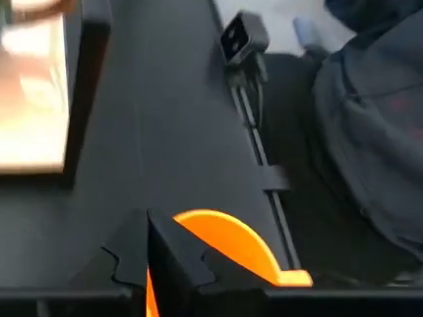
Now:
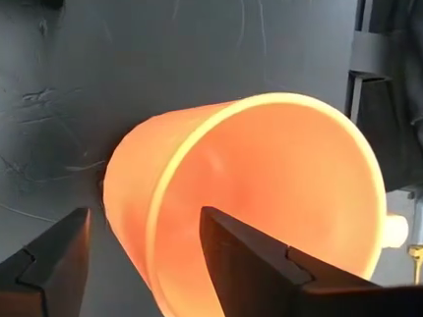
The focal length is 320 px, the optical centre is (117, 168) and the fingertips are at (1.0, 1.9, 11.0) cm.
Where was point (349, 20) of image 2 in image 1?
[252, 160]
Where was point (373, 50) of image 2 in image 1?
[276, 175]
